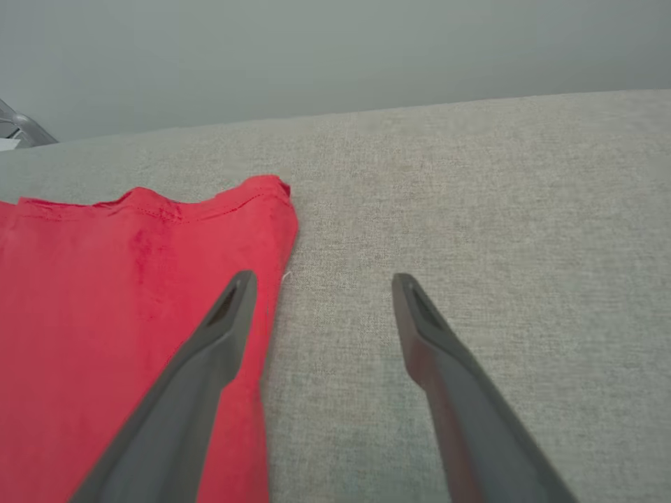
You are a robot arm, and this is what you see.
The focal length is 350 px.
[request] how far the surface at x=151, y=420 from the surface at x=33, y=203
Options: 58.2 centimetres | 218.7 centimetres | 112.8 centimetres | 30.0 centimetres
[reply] 30.0 centimetres
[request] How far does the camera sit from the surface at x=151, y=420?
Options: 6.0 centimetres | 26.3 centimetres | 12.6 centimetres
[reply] 6.0 centimetres
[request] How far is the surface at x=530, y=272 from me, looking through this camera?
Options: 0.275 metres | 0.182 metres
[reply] 0.182 metres
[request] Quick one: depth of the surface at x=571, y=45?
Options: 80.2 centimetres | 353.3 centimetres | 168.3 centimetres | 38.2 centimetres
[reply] 38.2 centimetres
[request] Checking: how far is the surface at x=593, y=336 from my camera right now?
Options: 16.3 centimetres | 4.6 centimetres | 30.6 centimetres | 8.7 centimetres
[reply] 16.3 centimetres
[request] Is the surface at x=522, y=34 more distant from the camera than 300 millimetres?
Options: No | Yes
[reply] Yes
